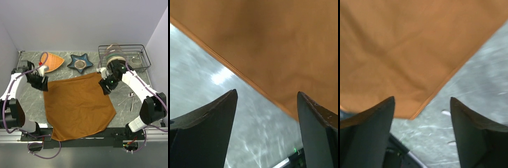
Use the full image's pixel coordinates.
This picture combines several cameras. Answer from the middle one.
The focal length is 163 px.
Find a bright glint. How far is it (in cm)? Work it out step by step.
Pixel: (222, 76)
Opposite edges: (212, 82), (230, 71)
Size in pixels = √((230 - 212)² + (82 - 71)²) = 21 px
Real size ≈ 3.2 cm
Depth = focal length × real size / size in pixels = 163 × 3.2 / 21 = 24.8 cm
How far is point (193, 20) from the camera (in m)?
0.209
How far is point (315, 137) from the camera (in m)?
0.083
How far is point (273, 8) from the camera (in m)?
0.228
